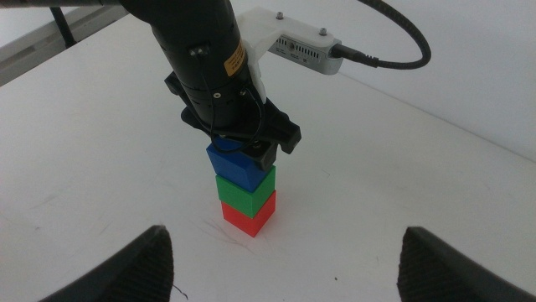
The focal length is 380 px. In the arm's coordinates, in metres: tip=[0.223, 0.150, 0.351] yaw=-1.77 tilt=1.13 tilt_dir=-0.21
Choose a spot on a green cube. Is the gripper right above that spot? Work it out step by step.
Green cube: at (246, 201)
Spot straight below the gripper: below the picture
Offset right in the picture ~ -0.024 m
Offset up in the picture ~ 0.201 m
Picture right, in the arm's axes = (cos(yaw), sin(yaw)) = (cos(-1.77), sin(-1.77)) = (-0.198, -0.980)
Picture up, in the arm's axes = (-sin(yaw), cos(yaw)) = (0.980, -0.198)
Move = offset right * picture right + offset up * picture up = -0.024 * (-0.198, -0.980) + 0.201 * (0.980, -0.198) = (0.202, -0.016) m
Goal = tip + move = (0.223, 0.150) + (0.202, -0.016) = (0.425, 0.134) m
Distance to move = sqrt(0.202**2 + (-0.016)**2) = 0.203 m
Lined up (within 0.02 m)? 0.203 >= 0.02, so no
